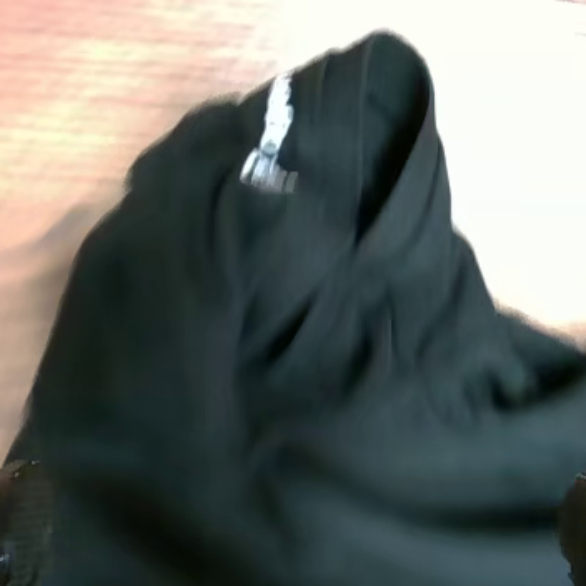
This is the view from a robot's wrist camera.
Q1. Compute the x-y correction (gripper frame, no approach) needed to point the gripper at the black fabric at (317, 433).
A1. 0.004 meters to the right, 0.065 meters down

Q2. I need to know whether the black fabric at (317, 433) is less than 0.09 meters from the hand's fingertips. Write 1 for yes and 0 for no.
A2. 0

